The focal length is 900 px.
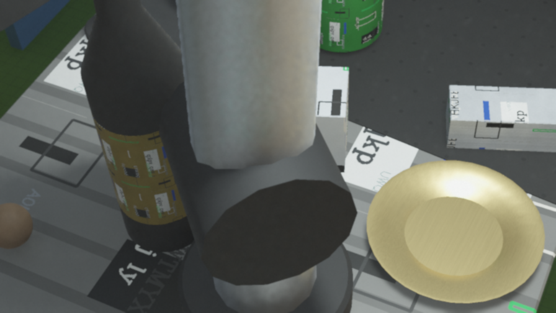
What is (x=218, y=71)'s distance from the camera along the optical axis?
50.0cm

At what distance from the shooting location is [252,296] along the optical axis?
0.668 m

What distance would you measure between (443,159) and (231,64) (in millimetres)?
385

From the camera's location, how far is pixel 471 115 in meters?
0.809

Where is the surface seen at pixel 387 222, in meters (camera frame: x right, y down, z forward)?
(0.094, 0.056, 0.772)

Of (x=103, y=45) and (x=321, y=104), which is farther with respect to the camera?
(x=321, y=104)

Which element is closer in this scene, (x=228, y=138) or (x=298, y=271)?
(x=228, y=138)

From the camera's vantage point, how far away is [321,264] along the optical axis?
0.718m

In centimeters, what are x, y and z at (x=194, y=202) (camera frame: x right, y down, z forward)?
(-5.3, 2.9, 57.3)

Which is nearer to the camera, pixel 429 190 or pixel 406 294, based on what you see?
pixel 406 294

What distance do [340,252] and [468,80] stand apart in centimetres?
26.6

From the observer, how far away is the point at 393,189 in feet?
2.600

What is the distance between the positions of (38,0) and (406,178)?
14.18 inches

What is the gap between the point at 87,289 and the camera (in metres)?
0.755

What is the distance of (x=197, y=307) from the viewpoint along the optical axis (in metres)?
0.698

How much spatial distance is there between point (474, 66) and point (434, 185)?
0.170m

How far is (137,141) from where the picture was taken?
0.667 meters

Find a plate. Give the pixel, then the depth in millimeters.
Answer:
(455, 231), 771 millimeters

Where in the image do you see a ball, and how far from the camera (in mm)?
[14, 225], 761 mm
